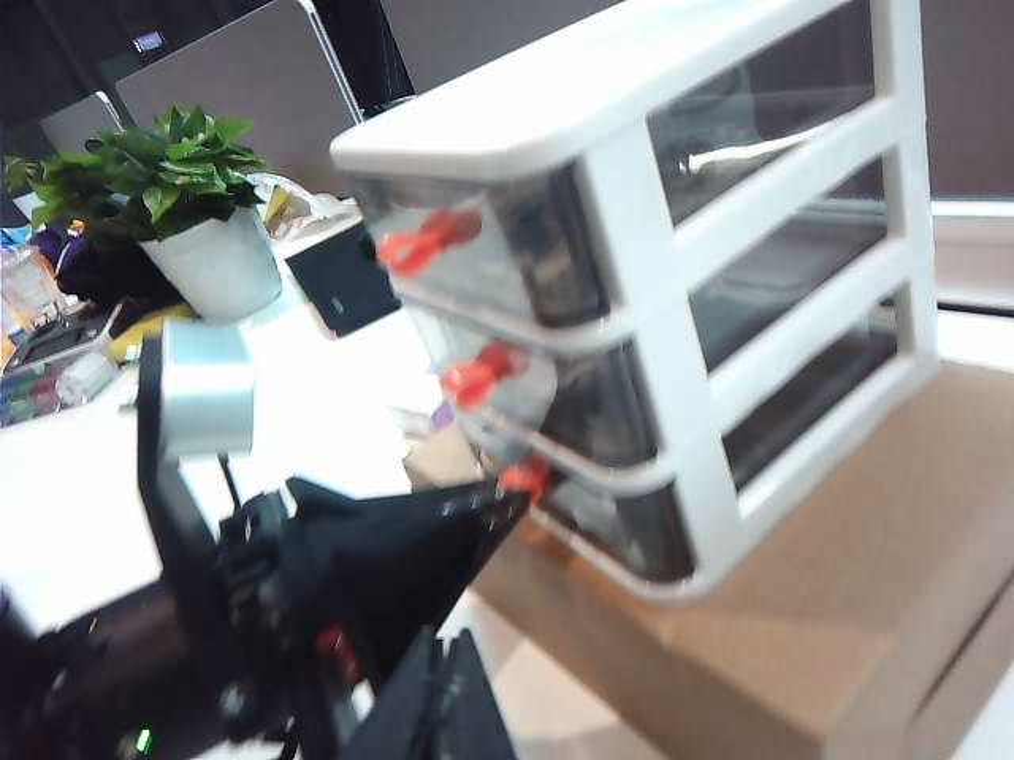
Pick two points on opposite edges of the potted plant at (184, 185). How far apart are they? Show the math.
Real size ≈ 20.2 cm
Opposite edges: (147, 252), (224, 115)
Apparent size = √((224 − 147)² + (252 − 115)²) = 157 px
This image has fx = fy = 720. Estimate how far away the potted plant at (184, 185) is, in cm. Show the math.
Distance from the camera = focal length × real size / apparent size = 720 × 20.2 / 157 = 92.6 cm
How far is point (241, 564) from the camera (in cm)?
22.7
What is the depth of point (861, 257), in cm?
25.1
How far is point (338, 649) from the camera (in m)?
0.222
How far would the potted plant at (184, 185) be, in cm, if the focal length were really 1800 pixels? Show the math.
Distance from the camera = focal length × real size / apparent size = 1800 × 20.2 / 157 = 231.6 cm
